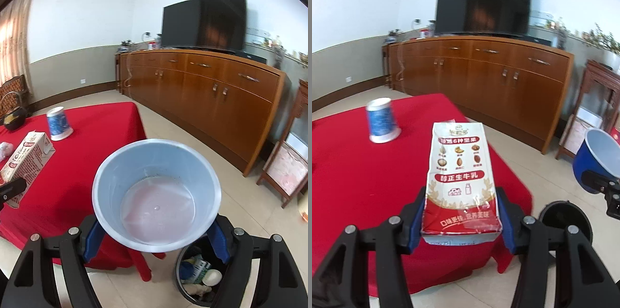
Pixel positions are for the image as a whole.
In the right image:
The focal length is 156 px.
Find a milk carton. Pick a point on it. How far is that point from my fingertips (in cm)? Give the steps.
Where the fingertips would meet: pixel (460, 191), depth ≈ 13.1 cm
Milk carton: pixel (461, 178), depth ≈ 11.3 cm
Ahead = object depth - fingertip depth = 11.3 - 13.1 = -1.8 cm
Right of the fingertips ≈ 0.1 cm
Down from the fingertips ≈ -1.5 cm
Total distance = √(ahead² + right² + down²) = √((-1.8)² + 0.1² + (-1.5)²) = 2.3 cm
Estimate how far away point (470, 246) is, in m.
0.232
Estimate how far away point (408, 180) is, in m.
0.236
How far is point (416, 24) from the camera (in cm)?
171.1
